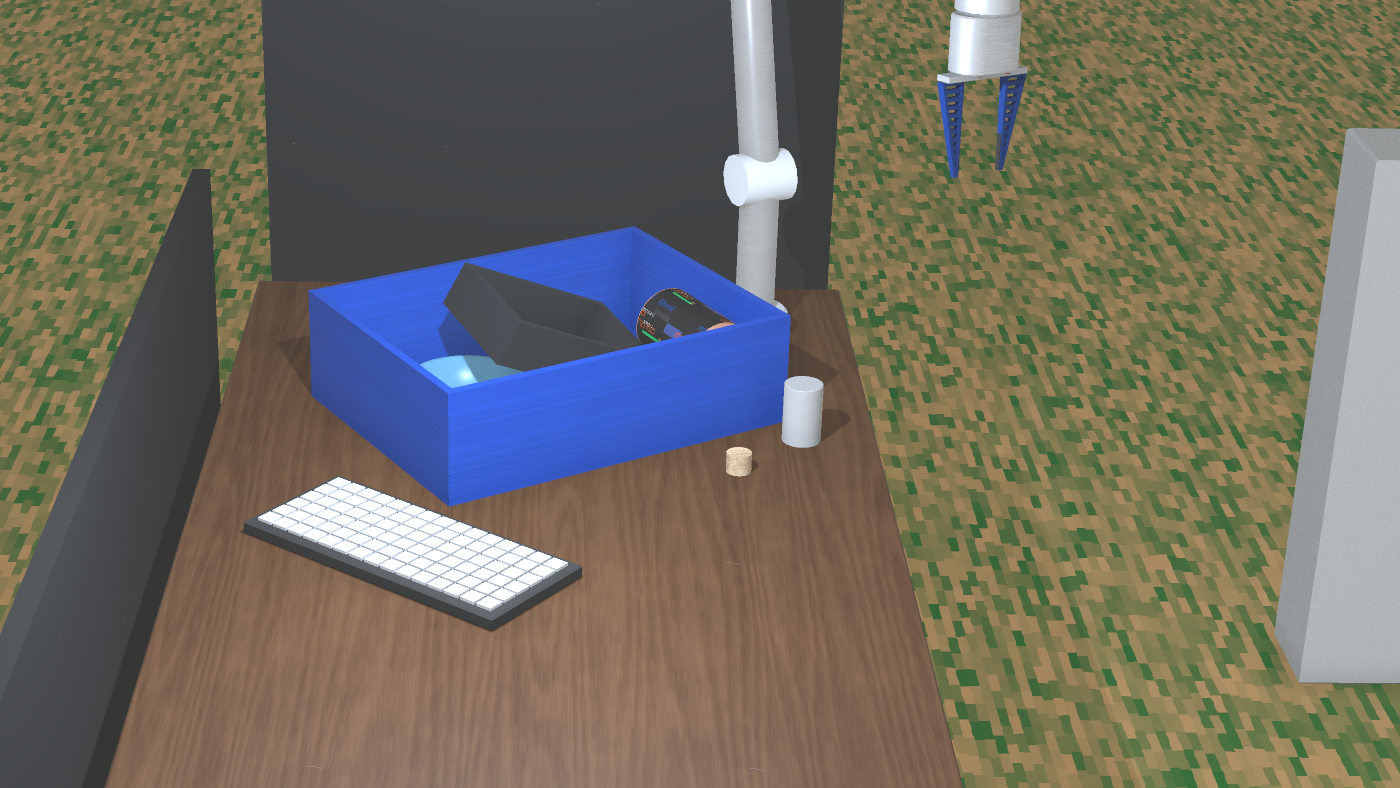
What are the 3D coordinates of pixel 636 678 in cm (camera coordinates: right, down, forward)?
(-5.4, 24.4, 219.8)

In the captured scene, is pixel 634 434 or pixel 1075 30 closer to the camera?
pixel 634 434

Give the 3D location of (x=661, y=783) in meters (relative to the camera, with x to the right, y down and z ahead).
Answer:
(-0.031, 0.311, 2.049)

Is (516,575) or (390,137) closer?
(516,575)

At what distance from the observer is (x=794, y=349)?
286.9cm

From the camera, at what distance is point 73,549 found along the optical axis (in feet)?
7.07

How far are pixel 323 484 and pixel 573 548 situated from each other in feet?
0.86

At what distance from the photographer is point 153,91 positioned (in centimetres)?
602.0

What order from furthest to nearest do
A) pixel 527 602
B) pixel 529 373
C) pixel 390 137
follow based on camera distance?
pixel 390 137
pixel 529 373
pixel 527 602

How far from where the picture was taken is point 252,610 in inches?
89.90

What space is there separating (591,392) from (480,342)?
151mm

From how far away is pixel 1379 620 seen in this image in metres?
3.64

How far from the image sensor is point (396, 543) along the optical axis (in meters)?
2.37

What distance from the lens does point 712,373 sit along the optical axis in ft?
8.57

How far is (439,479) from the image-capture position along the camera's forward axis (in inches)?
97.99

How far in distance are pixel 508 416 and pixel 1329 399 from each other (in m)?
1.50

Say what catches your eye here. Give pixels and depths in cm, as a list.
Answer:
- keyboard [414, 551]: 236.0 cm

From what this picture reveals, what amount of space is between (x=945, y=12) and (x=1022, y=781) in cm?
380.3
